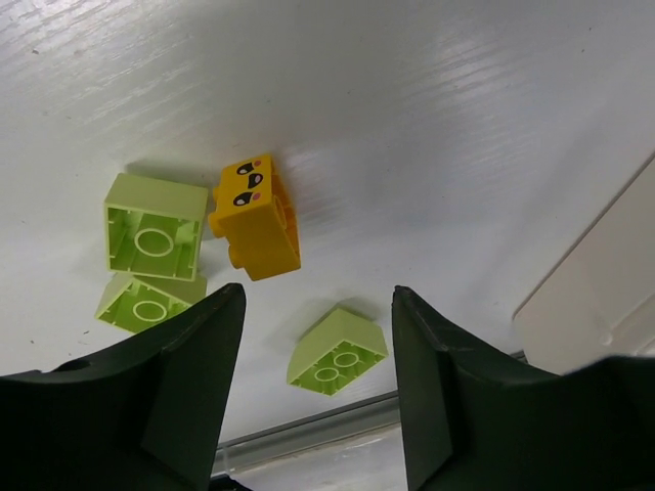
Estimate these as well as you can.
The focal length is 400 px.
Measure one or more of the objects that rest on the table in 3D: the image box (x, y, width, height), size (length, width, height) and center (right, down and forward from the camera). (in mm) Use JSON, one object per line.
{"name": "orange toy block", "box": [209, 154, 92, 126], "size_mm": [31, 24, 30], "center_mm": [-25, -11, 146]}
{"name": "light green toy block", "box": [104, 174, 105, 107], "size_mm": [32, 31, 23], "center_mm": [-62, -8, 148]}

